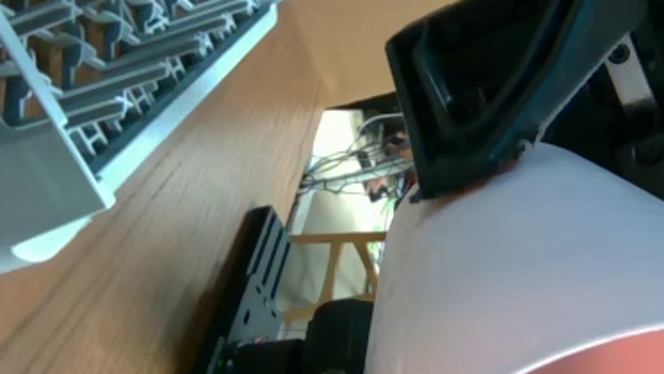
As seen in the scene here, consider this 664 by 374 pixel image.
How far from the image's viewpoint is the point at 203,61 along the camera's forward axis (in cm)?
54.7

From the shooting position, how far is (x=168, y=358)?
44.9cm

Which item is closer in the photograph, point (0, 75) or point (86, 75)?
point (0, 75)

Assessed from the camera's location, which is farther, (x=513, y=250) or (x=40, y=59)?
(x=40, y=59)

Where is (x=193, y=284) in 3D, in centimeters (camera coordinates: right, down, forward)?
(-11.8, 8.3, 49.8)

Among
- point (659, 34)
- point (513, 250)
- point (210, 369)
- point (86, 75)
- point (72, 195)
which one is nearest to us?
point (513, 250)

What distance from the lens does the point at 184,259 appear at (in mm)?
494

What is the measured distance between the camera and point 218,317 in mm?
506

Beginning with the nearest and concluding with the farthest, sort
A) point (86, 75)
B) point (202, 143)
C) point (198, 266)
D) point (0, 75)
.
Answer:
point (0, 75) → point (86, 75) → point (198, 266) → point (202, 143)

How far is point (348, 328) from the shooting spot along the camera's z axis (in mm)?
419

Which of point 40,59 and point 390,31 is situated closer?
point 40,59

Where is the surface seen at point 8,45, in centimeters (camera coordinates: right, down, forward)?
(-13.4, -5.9, 24.4)

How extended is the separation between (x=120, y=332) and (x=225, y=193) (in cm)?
20.1

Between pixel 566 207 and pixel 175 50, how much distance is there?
0.374m

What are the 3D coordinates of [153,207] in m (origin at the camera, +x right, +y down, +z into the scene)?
(-0.142, 0.017, 0.469)

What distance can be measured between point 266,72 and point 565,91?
631 mm

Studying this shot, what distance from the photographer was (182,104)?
1.601ft

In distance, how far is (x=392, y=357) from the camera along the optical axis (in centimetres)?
7.4

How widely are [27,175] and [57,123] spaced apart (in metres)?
0.034

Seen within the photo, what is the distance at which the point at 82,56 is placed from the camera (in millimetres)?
392

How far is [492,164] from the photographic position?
0.370 feet

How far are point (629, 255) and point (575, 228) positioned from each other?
0.42 inches
